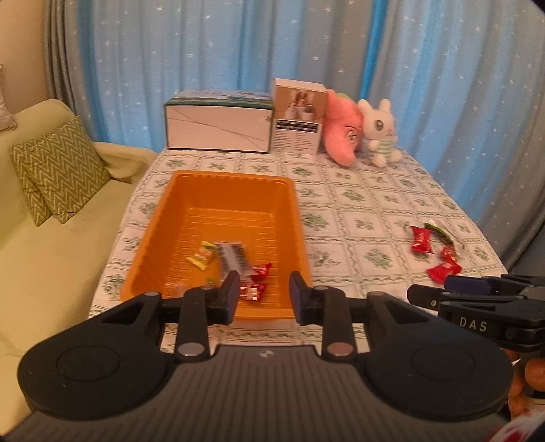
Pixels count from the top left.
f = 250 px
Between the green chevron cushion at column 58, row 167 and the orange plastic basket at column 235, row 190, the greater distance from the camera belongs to the green chevron cushion.
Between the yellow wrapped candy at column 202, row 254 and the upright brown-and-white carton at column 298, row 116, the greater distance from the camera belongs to the upright brown-and-white carton.
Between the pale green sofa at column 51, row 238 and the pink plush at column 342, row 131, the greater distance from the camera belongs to the pale green sofa.
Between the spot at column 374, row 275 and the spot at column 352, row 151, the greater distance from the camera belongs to the spot at column 352, row 151.
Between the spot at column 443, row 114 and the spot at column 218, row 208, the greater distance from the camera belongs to the spot at column 443, row 114.
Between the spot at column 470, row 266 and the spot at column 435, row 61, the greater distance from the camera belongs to the spot at column 435, row 61.
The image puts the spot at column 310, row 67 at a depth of 0.788 m.
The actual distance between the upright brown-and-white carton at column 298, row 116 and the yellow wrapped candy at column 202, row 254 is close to 0.442 m.
